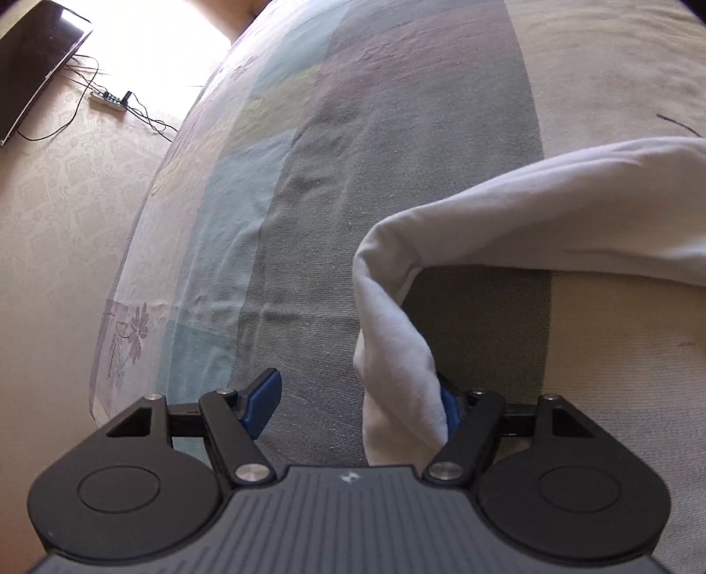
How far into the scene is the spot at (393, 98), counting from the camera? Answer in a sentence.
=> The spot at (393, 98) sits about 23.3cm away.
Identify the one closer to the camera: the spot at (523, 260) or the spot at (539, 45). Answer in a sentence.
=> The spot at (523, 260) is in front.
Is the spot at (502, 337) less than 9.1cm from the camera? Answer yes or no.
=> No
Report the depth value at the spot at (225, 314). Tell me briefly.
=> Around 28.2cm.
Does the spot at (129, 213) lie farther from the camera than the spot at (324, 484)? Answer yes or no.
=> Yes
